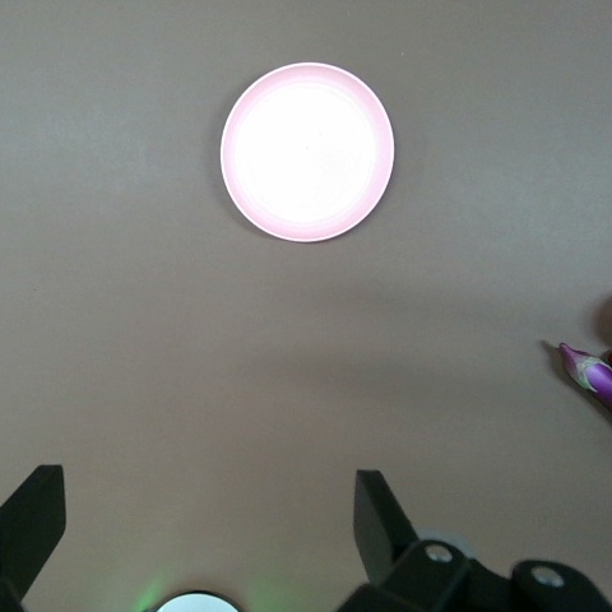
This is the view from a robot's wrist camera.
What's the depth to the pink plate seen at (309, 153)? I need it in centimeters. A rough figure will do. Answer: 58 cm.
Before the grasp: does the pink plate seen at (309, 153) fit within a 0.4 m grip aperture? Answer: Yes.
